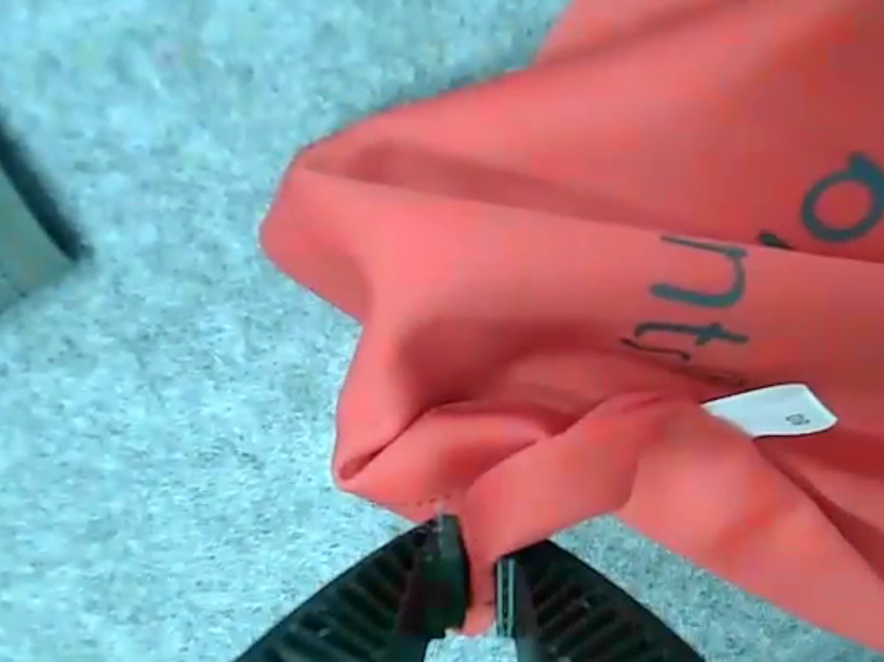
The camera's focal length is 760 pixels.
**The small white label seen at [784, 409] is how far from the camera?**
I'd say 13.2 centimeters.

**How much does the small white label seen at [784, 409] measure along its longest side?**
close to 1.9 centimeters

